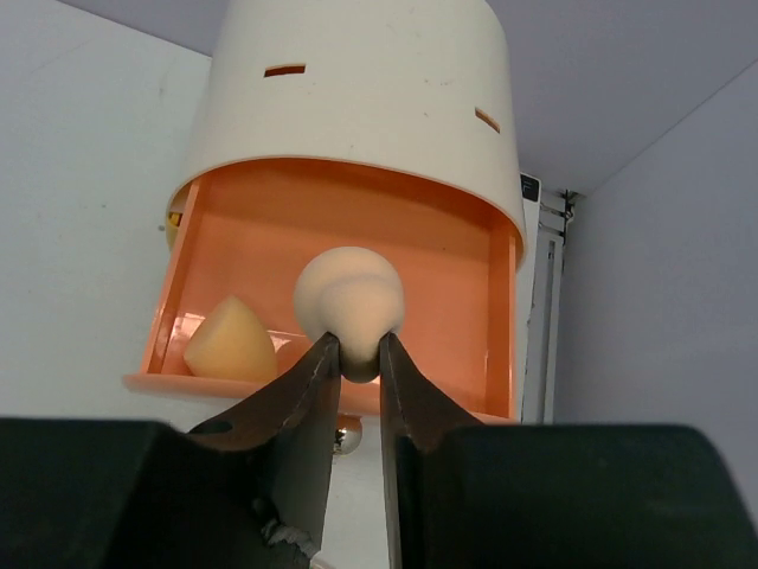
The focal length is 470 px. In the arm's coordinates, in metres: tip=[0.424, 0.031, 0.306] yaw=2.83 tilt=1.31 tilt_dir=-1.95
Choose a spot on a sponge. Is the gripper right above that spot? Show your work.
Sponge: pixel (348, 289)
Where the gripper would land: (359, 343)
Offset right in the image ~ -0.004 m
Offset up in the image ~ 0.019 m
Image right, in the arm's axes = (cos(yaw), sin(yaw)) = (cos(2.83), sin(2.83)) = (-0.952, 0.307)
Image up, in the arm's axes = (-sin(yaw), cos(yaw)) = (-0.307, -0.952)
Move = offset right * image right + offset up * image up = -0.004 * (-0.952, 0.307) + 0.019 * (-0.307, -0.952) = (-0.002, -0.019) m
Target = tip + move = (0.424, 0.031) + (-0.002, -0.019) = (0.422, 0.012) m
Distance to move = sqrt((-0.002)**2 + (-0.019)**2) = 0.019 m
Lined up (within 0.02 m)? 0.019 < 0.02, so yes
